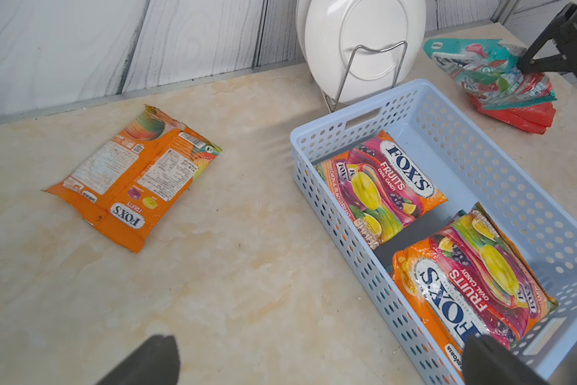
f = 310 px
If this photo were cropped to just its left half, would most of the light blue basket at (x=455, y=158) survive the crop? No.
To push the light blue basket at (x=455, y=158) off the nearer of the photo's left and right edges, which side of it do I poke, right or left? Left.
